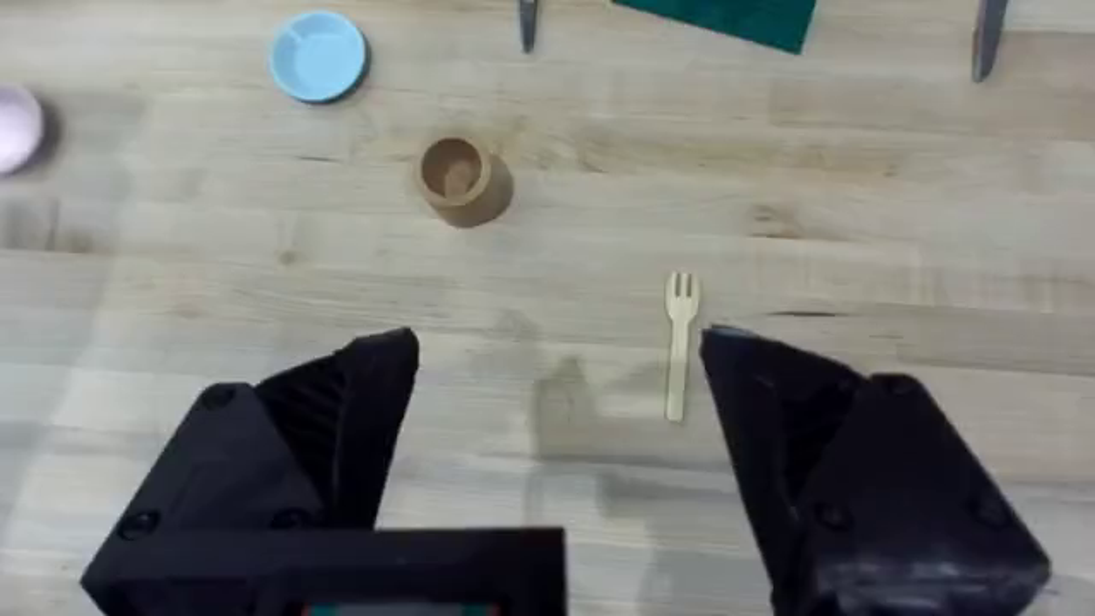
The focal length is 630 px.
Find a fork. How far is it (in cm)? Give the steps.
Position in the image: (681, 288)
Edge pixels: (682, 272), (682, 421)
Apparent span = 421 - 272 = 149 px
Real span ≈ 11.3 cm
Depth = focal length × real span / apparent span = 630 × 11.3 / 149 = 47.8 cm
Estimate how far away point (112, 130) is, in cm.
52.2
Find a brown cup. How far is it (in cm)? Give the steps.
Position in the image: (462, 177)
Edge pixels: (428, 146), (497, 215)
Apparent span = √((497 - 428)² + (215 - 146)²) = 98 px
Real span ≈ 7.2 cm
Depth = focal length × real span / apparent span = 630 × 7.2 / 98 = 46.3 cm
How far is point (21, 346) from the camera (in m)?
0.498
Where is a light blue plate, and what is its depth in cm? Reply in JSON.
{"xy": [320, 48], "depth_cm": 52.2}
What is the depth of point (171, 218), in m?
0.509
